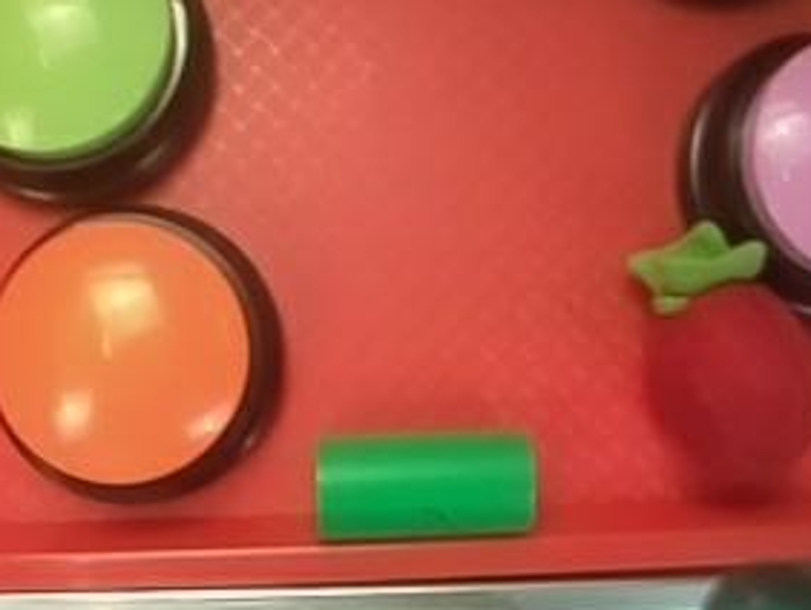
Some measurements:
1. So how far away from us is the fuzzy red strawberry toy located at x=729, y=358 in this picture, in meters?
~0.255 meters
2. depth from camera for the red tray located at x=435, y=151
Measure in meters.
~0.294 meters
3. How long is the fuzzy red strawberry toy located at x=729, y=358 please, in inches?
~2.8 inches
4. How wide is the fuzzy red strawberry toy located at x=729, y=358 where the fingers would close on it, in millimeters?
~45 millimeters
